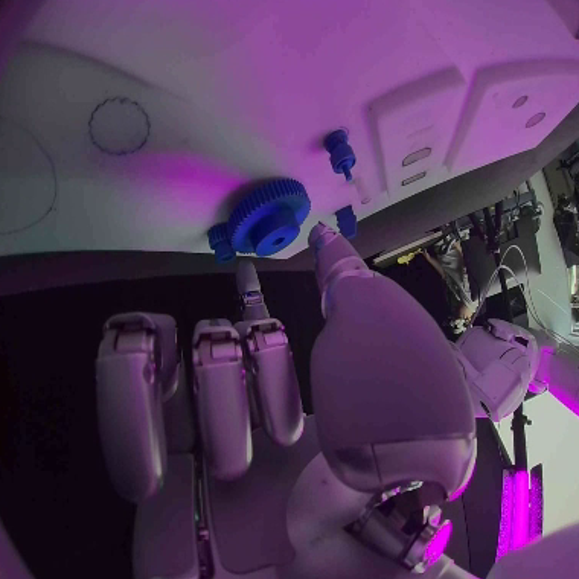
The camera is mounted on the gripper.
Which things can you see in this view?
I can see a large blue gear, several smaller blue parts, a pale surface, robotic fingers, and some cables and equipment in the background.
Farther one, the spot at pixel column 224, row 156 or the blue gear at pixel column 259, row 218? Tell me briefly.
The blue gear at pixel column 259, row 218, I'd say.
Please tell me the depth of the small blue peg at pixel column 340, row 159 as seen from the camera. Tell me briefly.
9.7 cm.
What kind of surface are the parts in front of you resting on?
They are on a pale, smooth surface with recessed shapes and circular outlines, tinted by purple light.
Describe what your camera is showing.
Your robotic hand is reaching toward a blue toothed gear at the edge of a pale surface, with other small blue parts nearby and purple light over the scene.
